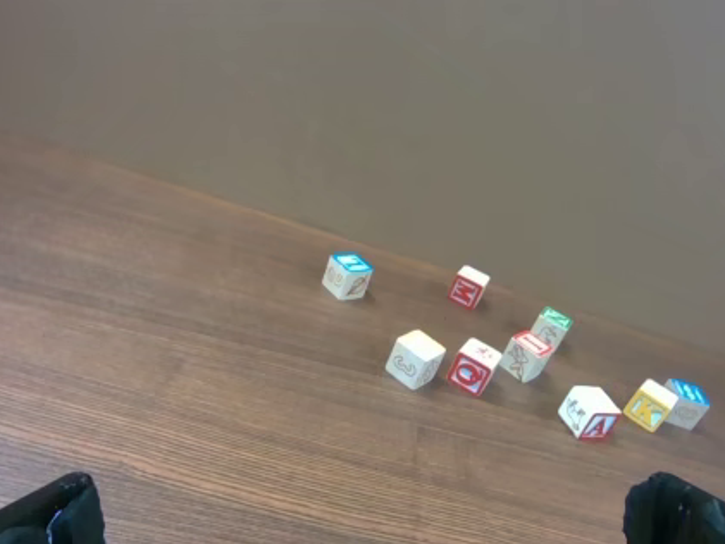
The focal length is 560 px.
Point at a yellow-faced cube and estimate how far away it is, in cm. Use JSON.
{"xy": [648, 407], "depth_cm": 47.8}
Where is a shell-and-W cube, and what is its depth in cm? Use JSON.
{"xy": [347, 278], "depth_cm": 49.6}
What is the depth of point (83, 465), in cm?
27.8
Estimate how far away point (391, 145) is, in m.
0.581
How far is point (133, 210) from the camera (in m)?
0.524
